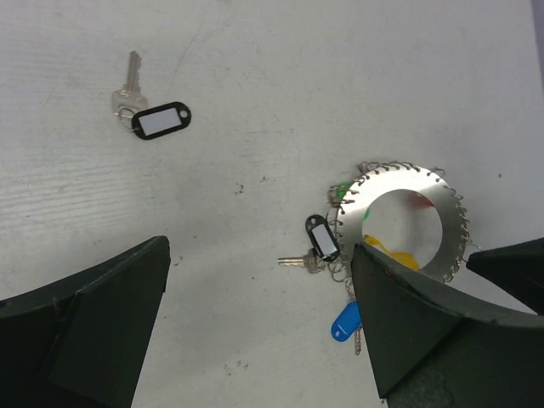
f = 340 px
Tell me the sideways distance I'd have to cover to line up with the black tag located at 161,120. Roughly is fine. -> Left: 82 mm.
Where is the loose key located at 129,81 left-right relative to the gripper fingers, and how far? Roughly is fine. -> Left: 104 mm.
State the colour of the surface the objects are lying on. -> Light grey
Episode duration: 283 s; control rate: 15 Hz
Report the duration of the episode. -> The episode lasts 283 s.
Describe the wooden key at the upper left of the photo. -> The key at the upper left is metal, not wooden.
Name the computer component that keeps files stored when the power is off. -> A storage drive, such as an SSD
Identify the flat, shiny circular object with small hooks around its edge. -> It is a metal ring that holds keys with tags.
